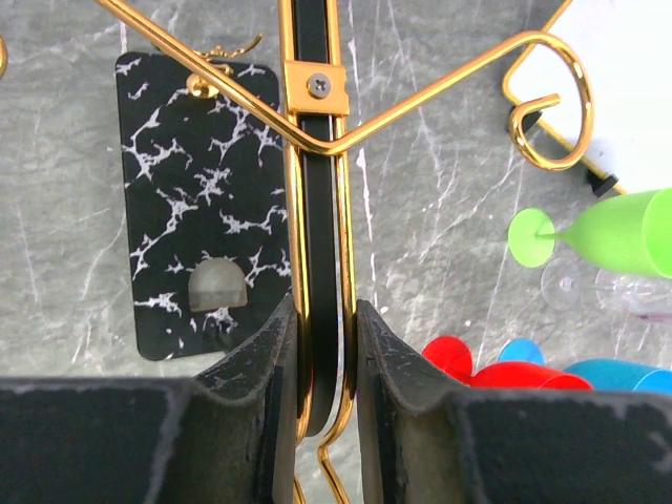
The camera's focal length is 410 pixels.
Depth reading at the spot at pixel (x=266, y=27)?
40 centimetres

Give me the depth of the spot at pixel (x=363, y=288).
44 centimetres

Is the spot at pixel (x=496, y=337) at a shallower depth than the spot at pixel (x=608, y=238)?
no

